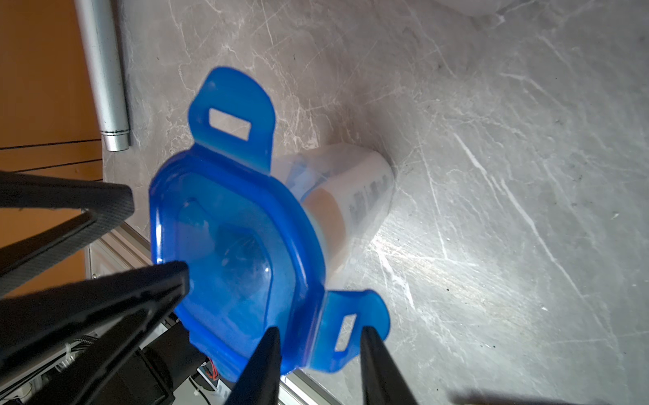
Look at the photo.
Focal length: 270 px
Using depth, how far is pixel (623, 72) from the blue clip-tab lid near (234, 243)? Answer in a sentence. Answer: In the real scene, pixel (623, 72) and the blue clip-tab lid near (234, 243) are separated by 0.209 m, point to point.
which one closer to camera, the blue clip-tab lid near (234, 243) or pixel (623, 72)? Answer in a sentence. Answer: Of the blue clip-tab lid near (234, 243) and pixel (623, 72), nearest the camera position is the blue clip-tab lid near (234, 243).
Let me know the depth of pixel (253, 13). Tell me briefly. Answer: The depth of pixel (253, 13) is 0.230 m.
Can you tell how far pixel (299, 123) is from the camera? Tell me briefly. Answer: The distance from the camera to pixel (299, 123) is 0.237 m.
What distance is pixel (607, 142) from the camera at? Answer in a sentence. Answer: From where the picture was taken, pixel (607, 142) is about 0.153 m away.
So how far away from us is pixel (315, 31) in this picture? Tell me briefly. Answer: The scene depth at pixel (315, 31) is 0.209 m.
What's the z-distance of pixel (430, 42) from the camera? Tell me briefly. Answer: The z-distance from the camera to pixel (430, 42) is 0.177 m.
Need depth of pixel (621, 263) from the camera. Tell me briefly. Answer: The camera sees pixel (621, 263) at a depth of 0.166 m.
